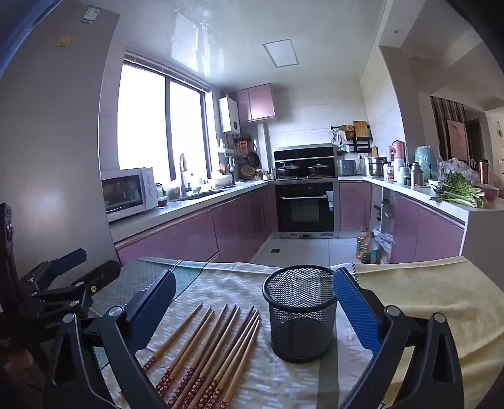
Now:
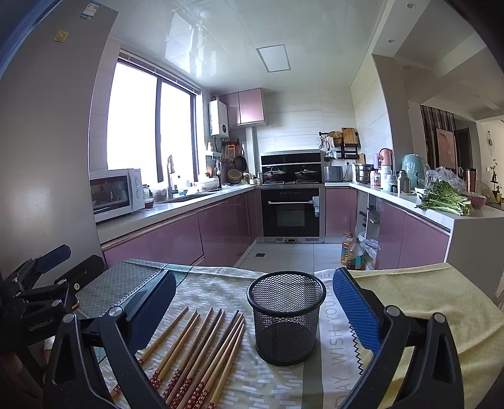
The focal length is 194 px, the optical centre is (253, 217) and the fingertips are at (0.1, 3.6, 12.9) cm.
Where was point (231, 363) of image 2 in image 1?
[246, 360]
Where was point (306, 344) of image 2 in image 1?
[323, 340]
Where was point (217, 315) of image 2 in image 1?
[232, 312]
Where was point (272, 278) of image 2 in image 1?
[288, 273]
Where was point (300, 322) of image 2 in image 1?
[316, 318]
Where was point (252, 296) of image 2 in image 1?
[267, 291]
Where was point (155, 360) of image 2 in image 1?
[167, 358]
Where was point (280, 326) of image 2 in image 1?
[296, 322]
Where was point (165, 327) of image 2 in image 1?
[179, 325]
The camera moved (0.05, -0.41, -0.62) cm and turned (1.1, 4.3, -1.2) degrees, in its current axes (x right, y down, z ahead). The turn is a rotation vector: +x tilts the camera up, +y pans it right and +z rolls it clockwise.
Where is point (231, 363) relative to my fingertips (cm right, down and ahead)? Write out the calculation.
In image 1: (246, 360)
Lens distortion: too large to triangulate
Estimated depth ≈ 19.5 cm
Right of the camera ≈ -2.7 cm
Down from the camera ≈ 18.6 cm
From the fingertips = (right, down, depth) − fingertips = (-2.7, 18.6, 19.5) − (0.1, 3.6, 12.9) = (-2.8, 15.0, 6.6) cm
Would the fingertips close on that exact spot? no
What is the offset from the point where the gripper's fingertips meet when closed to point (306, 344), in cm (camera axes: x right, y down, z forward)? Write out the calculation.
In image 1: (323, 340)
Lens distortion: too large to triangulate
Estimated depth ≈ 18.8 cm
Right of the camera ≈ 6.4 cm
Down from the camera ≈ 15.0 cm
From the fingertips = (right, down, depth) − fingertips = (6.4, 15.0, 18.8) − (0.1, 3.6, 12.9) = (6.3, 11.4, 5.9) cm
Would the fingertips close on that exact spot? no
